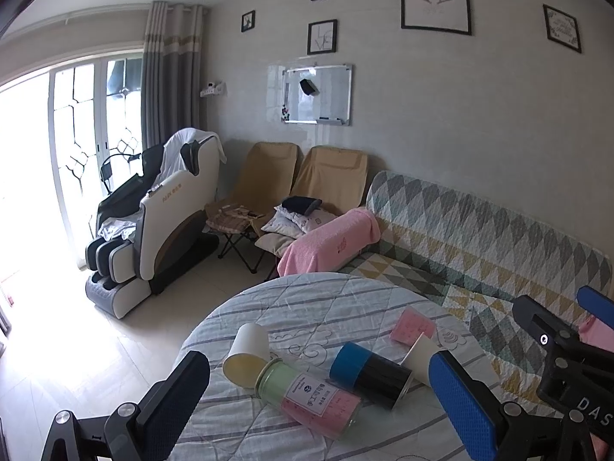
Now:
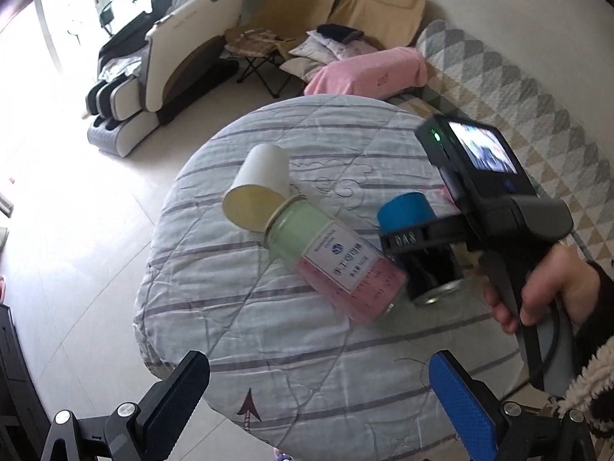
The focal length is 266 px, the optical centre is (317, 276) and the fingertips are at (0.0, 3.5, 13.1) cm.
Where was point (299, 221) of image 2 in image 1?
[279, 375]
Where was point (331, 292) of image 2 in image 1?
[308, 419]
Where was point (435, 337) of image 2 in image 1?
[399, 442]
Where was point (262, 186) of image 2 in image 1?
[249, 354]
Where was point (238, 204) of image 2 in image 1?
[233, 368]
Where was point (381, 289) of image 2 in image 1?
[342, 409]
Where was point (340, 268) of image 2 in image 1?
[311, 400]
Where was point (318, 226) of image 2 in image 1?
[293, 376]
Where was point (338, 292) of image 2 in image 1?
[313, 418]
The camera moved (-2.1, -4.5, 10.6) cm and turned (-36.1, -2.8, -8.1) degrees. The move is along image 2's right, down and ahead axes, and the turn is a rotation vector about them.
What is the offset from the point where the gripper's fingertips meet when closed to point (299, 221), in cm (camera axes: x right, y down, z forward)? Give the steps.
Same point in image 1: (279, 375)
Lens distortion: too large to triangulate
Depth by eye: about 23.6 cm
Right of the camera = (x - centre x) * depth / focal length = (299 - 317) * 23.6 / 266 = -1.6 cm
Down from the camera = (y - centre y) * depth / focal length = (221 - 276) * 23.6 / 266 = -4.9 cm
From the fingertips = (right, down, depth) - fingertips = (-1.6, -4.9, 23.6) - (0.0, 3.5, 13.1) = (-1.6, -8.4, 10.5) cm
Between the fingers? no
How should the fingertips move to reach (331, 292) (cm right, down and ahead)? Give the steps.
Same point in image 1: (308, 419)
Lens distortion: too large to triangulate
Depth by eye: about 23.8 cm
Right of the camera = (x - centre x) * depth / focal length = (331 - 317) * 23.8 / 266 = 1.3 cm
Down from the camera = (y - centre y) * depth / focal length = (292 - 276) * 23.8 / 266 = 1.4 cm
From the fingertips = (right, down, depth) - fingertips = (1.3, 1.4, 23.8) - (0.0, 3.5, 13.1) = (1.3, -2.1, 10.7) cm
Between the fingers? no
